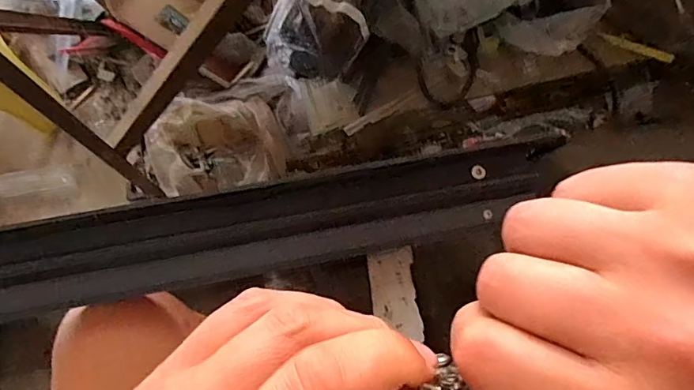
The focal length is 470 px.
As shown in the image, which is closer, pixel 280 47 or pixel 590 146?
pixel 280 47

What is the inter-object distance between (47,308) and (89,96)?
75.5 centimetres

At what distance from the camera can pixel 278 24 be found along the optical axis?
0.655m

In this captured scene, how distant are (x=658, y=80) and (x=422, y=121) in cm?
51.9

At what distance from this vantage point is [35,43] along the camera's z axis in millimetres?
1016

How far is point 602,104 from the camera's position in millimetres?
978

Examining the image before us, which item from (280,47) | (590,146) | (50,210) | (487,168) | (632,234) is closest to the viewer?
(632,234)

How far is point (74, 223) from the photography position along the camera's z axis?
1.108 ft

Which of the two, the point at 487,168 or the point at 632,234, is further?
the point at 487,168

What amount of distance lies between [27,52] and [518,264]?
118.4 cm

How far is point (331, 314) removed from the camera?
0.163 meters

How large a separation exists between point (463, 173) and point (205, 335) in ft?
0.823

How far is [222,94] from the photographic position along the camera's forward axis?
931mm

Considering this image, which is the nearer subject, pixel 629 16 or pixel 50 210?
pixel 629 16

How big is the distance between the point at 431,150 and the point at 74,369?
0.755 metres

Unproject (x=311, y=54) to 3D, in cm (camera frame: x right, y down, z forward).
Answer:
(-4.9, -19.0, 63.9)

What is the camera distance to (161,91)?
2.084 ft

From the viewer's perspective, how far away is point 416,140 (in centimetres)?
96.9

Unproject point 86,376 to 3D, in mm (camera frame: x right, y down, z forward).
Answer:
(-207, 145, 375)

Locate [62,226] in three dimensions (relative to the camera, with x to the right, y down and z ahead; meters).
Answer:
(-0.202, 0.023, 0.335)

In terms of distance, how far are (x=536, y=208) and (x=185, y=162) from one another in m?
0.822

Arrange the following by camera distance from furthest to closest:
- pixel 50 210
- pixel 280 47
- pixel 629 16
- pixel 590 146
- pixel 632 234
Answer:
pixel 590 146 → pixel 50 210 → pixel 629 16 → pixel 280 47 → pixel 632 234

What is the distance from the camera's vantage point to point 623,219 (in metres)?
0.144
